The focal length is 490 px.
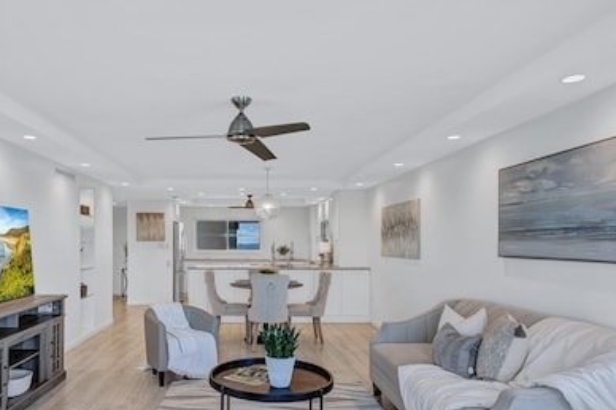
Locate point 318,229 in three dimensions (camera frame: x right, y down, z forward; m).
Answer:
(0.19, 0.61, 11.84)

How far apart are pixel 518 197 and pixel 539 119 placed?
1.92 feet

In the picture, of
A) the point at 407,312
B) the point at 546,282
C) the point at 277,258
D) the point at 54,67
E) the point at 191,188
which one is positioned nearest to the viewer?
the point at 54,67

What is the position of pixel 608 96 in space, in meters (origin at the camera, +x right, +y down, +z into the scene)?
(1.77, -0.63, 3.31)

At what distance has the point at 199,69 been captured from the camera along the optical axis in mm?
2974

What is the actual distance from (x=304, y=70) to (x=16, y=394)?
3.32 m

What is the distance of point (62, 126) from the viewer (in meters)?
4.20

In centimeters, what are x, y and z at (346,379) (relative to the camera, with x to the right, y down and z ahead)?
(38, 176, 495)

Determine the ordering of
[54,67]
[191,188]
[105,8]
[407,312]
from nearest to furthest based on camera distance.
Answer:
[105,8] → [54,67] → [407,312] → [191,188]

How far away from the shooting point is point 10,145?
438 cm

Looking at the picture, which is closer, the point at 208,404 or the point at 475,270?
the point at 208,404

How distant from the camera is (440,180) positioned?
5824 mm

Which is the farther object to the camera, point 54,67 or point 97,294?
point 97,294

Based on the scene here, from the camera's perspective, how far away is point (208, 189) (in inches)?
340

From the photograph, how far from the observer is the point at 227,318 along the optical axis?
27.5 ft

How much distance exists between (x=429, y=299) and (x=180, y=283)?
6.37 metres

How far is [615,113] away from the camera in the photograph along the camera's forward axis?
3.25 m

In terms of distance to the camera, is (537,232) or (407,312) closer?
(537,232)

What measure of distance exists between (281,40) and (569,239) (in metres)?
2.28

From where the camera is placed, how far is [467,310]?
432 centimetres

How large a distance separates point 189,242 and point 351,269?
18.4 ft

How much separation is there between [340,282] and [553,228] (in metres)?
5.01

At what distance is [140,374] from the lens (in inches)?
188
